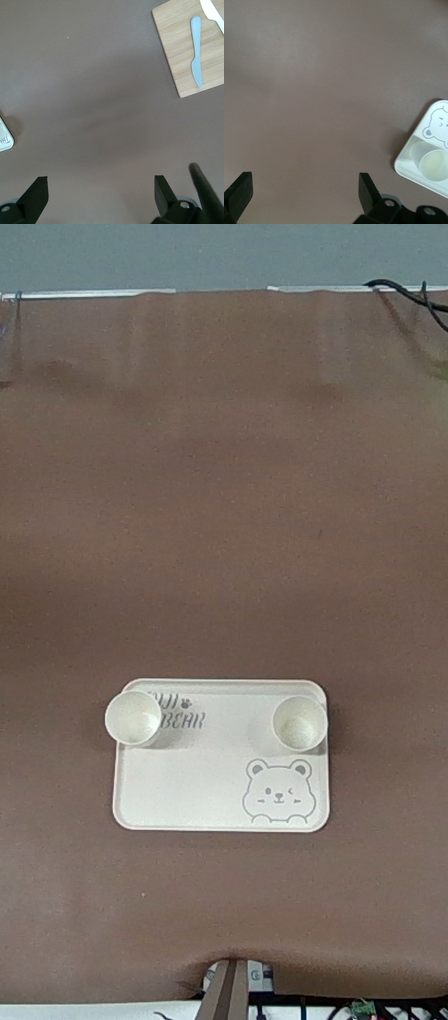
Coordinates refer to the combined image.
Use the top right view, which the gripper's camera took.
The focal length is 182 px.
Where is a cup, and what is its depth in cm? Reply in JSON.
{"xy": [435, 164], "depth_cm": 39.3}
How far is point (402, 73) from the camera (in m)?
0.436
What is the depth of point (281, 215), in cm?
54.8
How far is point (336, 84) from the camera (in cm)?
45.7
